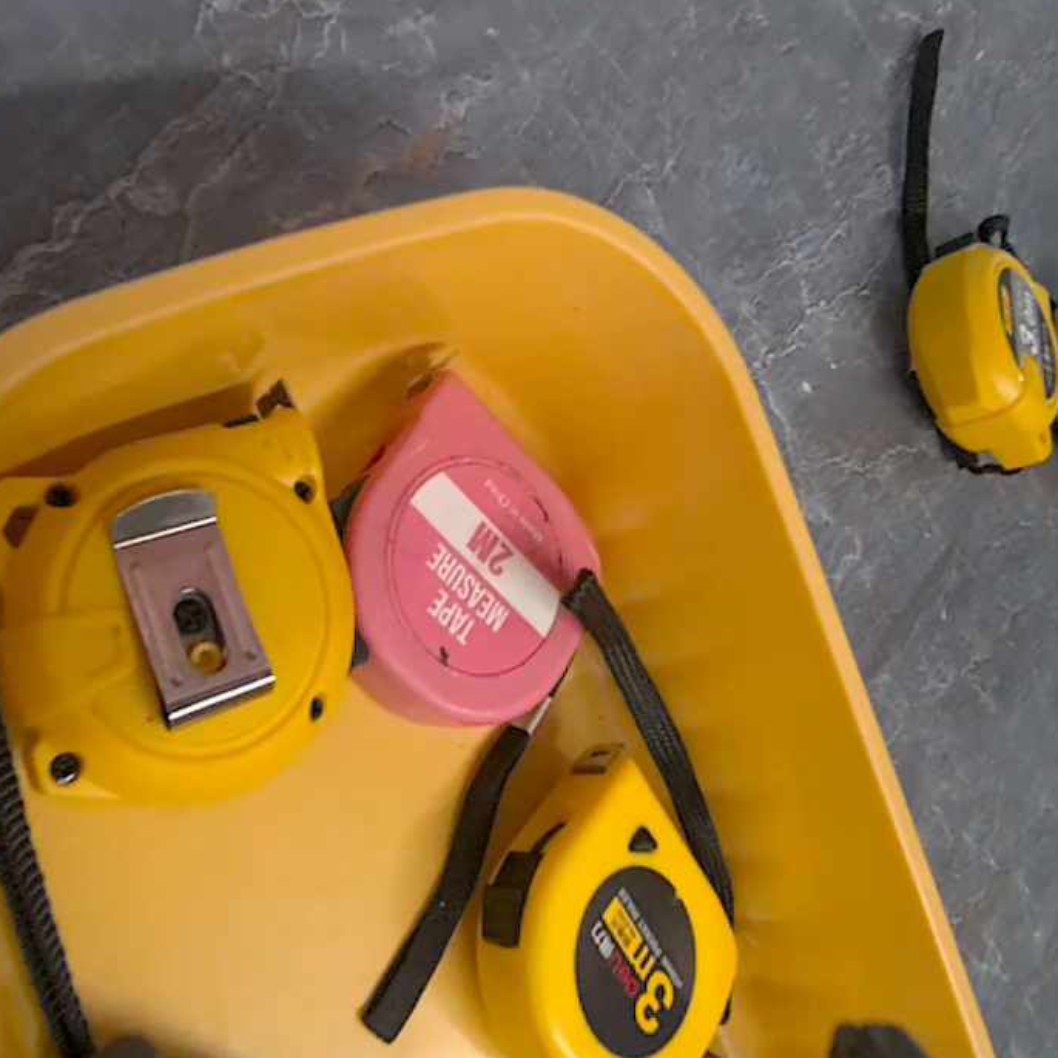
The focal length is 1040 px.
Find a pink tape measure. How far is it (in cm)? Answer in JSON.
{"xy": [469, 545], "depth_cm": 21.3}
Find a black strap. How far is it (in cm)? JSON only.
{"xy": [407, 975], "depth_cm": 21.3}
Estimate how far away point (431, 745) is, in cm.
22.5
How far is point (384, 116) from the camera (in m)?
0.245
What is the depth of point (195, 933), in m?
0.194
